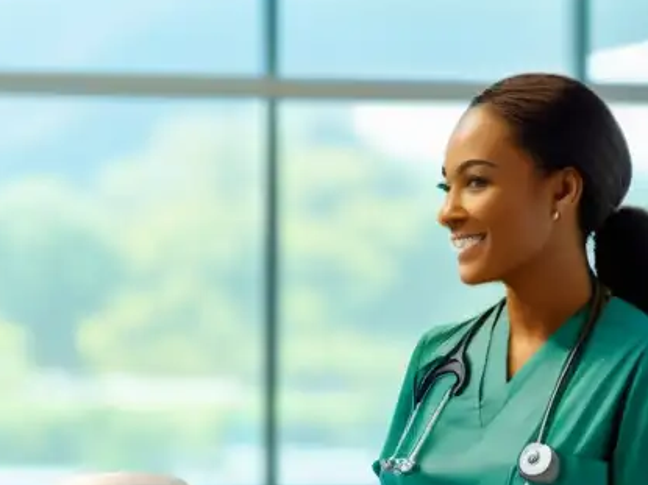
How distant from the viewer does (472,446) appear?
2.32 m

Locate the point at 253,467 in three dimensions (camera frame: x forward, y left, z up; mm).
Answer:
(5026, 190, -608)

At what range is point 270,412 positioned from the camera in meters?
5.02

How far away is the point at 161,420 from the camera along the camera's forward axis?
5005mm

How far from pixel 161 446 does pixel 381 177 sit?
0.95 m

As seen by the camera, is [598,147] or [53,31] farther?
[53,31]

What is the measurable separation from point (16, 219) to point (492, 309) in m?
2.63

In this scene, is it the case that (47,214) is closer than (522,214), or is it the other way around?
(522,214)

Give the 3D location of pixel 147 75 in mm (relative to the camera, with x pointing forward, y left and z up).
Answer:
(4930, 467, 441)

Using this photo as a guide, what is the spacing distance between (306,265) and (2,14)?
1054 mm

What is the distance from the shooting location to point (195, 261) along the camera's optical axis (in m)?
5.01

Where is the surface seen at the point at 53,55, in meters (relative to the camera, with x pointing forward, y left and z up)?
(4.91, 0.71, 0.49)

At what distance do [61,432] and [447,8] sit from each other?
1553 millimetres

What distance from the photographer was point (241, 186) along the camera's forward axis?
5.02 m

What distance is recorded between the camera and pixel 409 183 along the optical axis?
511cm

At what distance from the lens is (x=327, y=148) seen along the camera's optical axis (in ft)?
16.6

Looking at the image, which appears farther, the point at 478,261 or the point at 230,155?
the point at 230,155

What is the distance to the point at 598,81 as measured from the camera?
17.0 feet

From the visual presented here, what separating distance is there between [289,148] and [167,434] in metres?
0.84

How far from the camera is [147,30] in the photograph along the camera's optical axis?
16.2ft

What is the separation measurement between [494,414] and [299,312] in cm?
275
